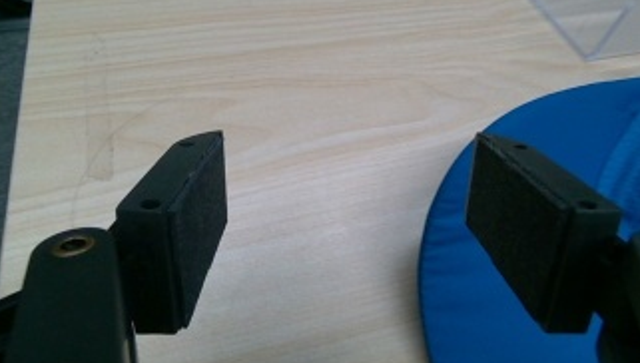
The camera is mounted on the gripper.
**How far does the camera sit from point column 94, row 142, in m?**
It's 0.179 m away.

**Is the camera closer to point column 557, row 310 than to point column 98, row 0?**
yes

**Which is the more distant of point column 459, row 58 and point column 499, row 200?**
The more distant is point column 459, row 58.

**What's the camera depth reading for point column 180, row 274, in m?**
Maybe 0.076 m.

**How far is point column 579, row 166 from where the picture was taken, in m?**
0.159 m.

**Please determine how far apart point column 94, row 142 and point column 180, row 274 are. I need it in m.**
About 0.128 m.

